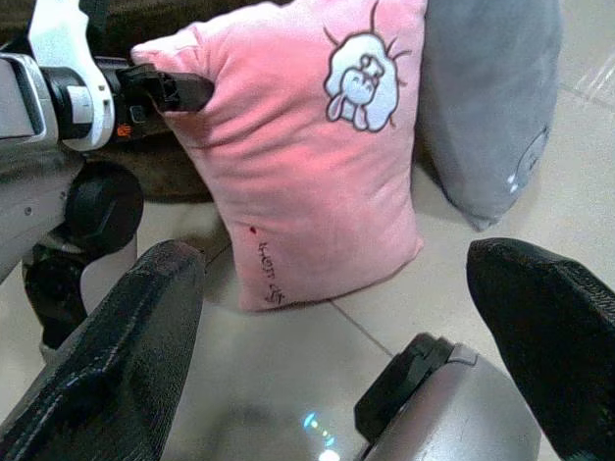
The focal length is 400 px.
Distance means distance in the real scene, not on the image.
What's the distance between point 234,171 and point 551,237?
A string stretched from point 234,171 to point 551,237 would measure 47.7 cm.

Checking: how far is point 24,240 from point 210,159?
The distance of point 24,240 from point 210,159 is about 16.8 cm.

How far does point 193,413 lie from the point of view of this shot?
The distance from the camera to point 193,413 is 53.6 cm.

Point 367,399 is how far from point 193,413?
The segment joining point 193,413 and point 367,399 has a length of 34.5 cm.

